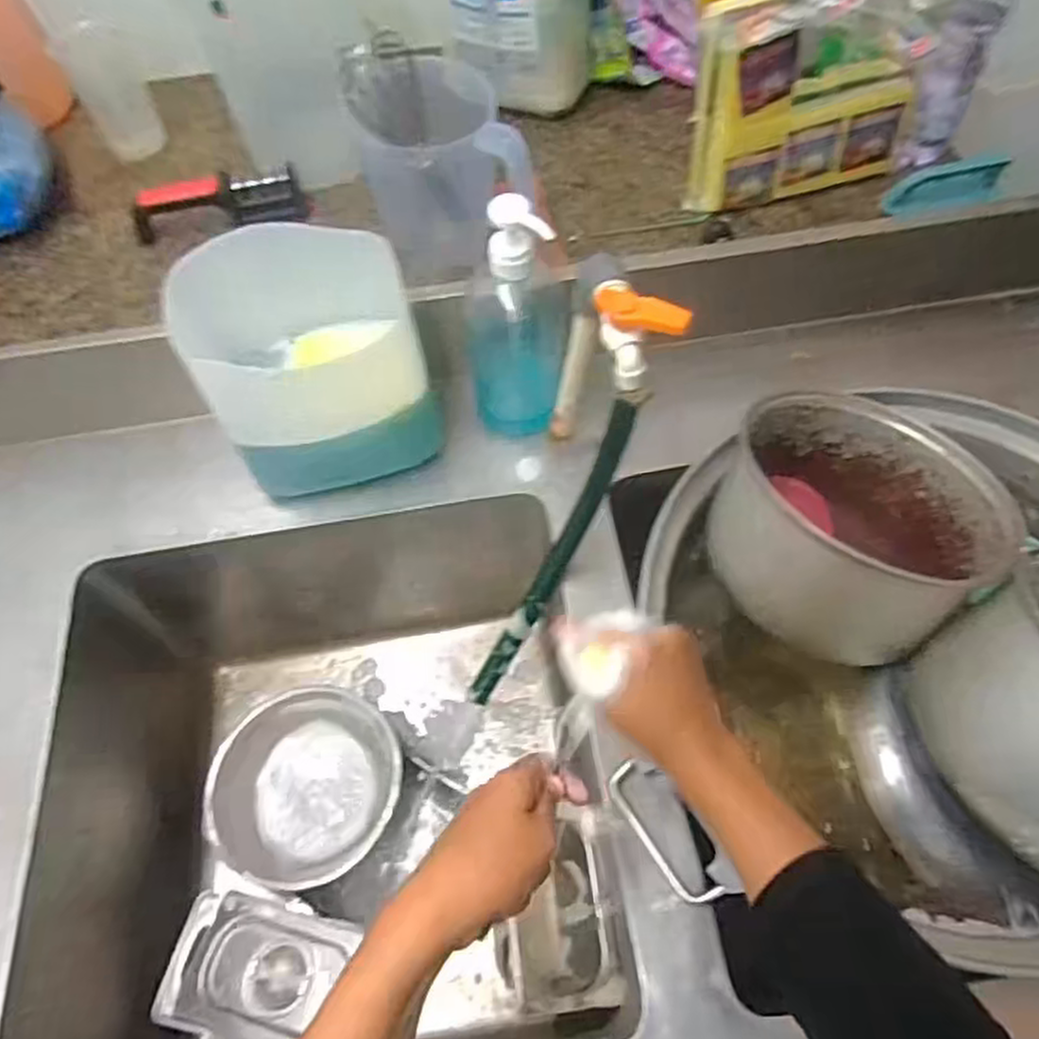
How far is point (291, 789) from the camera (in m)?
0.801
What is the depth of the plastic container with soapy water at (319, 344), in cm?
68.1
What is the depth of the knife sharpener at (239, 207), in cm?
89.8
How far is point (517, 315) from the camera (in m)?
0.632
